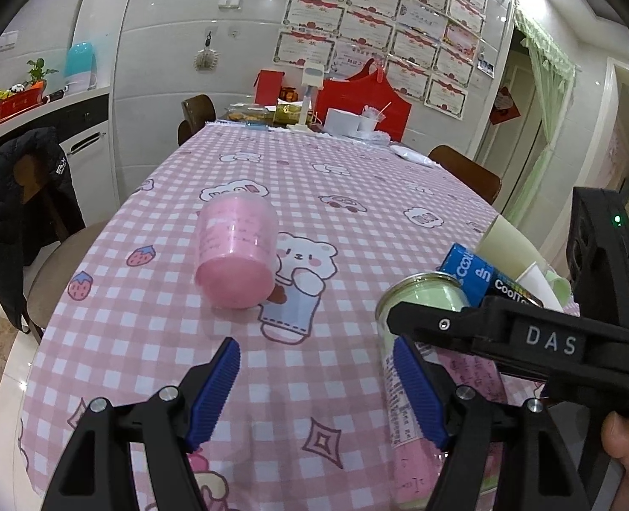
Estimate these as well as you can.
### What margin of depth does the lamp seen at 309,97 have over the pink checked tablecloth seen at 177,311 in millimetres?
535

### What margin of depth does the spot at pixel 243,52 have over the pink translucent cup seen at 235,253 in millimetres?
763

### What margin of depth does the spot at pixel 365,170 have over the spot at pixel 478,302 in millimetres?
369

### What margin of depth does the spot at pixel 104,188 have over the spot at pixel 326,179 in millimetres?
588

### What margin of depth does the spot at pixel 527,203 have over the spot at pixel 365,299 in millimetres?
1474

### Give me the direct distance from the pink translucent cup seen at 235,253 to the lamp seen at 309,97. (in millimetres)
732

